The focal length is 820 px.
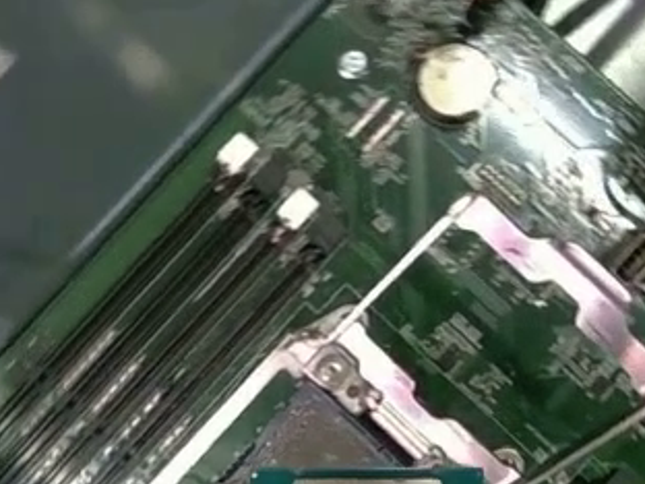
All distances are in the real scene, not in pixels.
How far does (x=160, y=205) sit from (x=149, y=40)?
73mm

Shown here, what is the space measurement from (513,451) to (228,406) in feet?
0.250

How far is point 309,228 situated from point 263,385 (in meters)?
0.043

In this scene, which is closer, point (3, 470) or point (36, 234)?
point (36, 234)

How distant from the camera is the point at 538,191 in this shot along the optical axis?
22.1 cm

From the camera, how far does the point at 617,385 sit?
0.217 metres

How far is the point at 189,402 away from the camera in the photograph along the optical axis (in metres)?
0.215

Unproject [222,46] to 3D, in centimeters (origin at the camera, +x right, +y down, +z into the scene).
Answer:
(-2.3, -4.5, 19.1)

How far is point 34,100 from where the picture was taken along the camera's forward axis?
0.134 m

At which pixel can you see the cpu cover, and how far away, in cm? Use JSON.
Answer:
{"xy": [573, 282], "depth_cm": 21.9}

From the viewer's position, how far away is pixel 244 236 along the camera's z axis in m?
0.217

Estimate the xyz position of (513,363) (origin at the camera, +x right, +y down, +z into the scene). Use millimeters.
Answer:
(51, 32, 218)

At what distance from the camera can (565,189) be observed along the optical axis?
221 mm

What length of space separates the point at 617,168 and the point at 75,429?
161mm

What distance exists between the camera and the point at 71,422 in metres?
0.216

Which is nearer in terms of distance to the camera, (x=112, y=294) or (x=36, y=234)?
(x=36, y=234)

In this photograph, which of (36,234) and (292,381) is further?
(292,381)

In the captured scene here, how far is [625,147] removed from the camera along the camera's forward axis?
0.729ft
